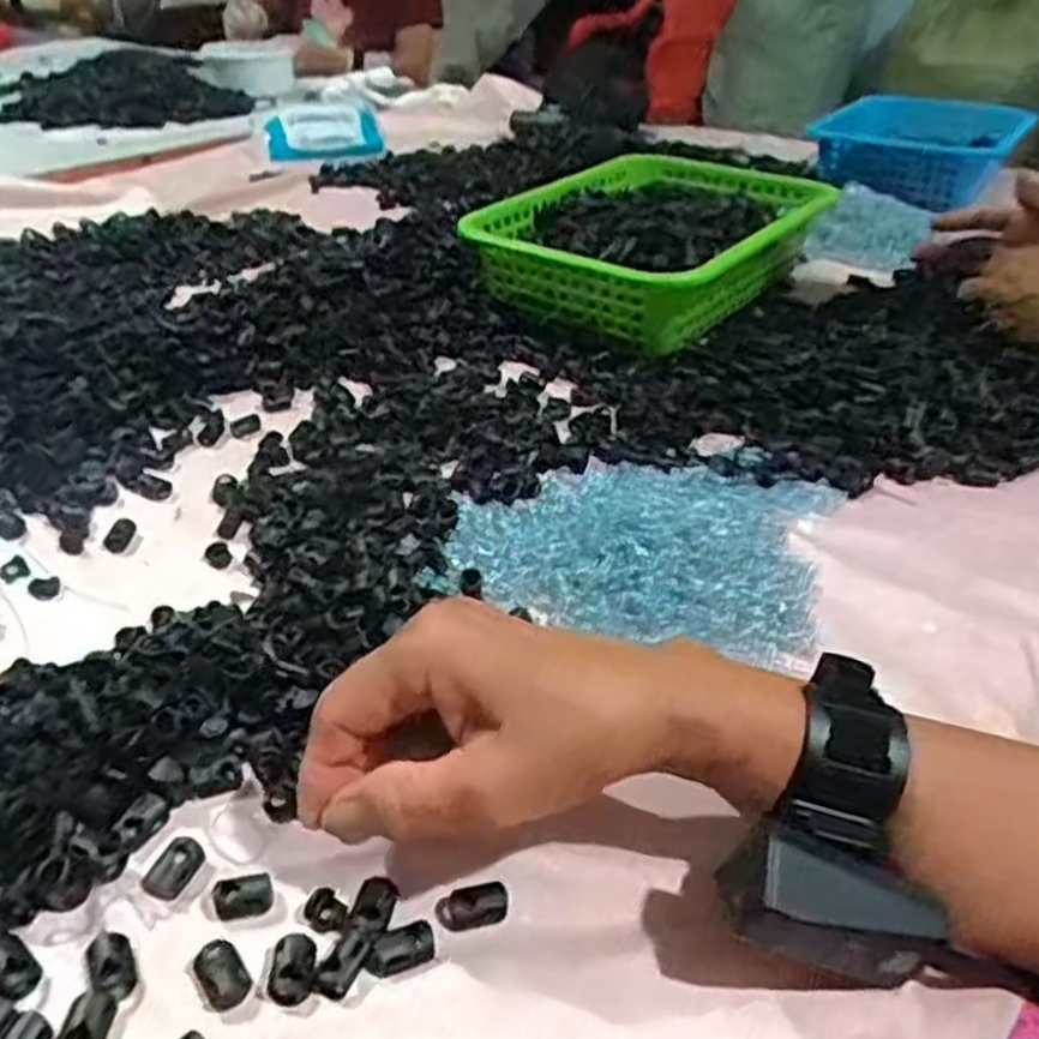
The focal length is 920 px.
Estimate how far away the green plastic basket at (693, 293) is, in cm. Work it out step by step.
Endpoints: (460, 219), (783, 276)
Actual span ≈ 28.2 cm
Span in the image = √((783 - 460)² + (276 - 219)²) = 328 px
Depth = focal length · actual span / span in the image = 920 · 28.2 / 328 = 79.1 cm
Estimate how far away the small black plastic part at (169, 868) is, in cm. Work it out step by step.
Endpoints: (195, 840), (153, 897)
Actual span ≈ 2.6 cm
Span in the image = √((195 - 153)² + (897 - 840)²) = 71 px
Depth = focal length · actual span / span in the image = 920 · 2.6 / 71 = 33.7 cm
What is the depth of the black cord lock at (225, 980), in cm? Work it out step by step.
Endpoints: (206, 944), (238, 1005)
Actual span ≈ 2.3 cm
Span in the image = √((238 - 206)² + (1005 - 944)²) = 69 px
Depth = focal length · actual span / span in the image = 920 · 2.3 / 69 = 30.7 cm
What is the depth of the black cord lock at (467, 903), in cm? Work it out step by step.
Endpoints: (436, 915), (508, 899)
Actual span ≈ 2.7 cm
Span in the image = √((508 - 436)² + (915 - 899)²) = 74 px
Depth = focal length · actual span / span in the image = 920 · 2.7 / 74 = 33.6 cm
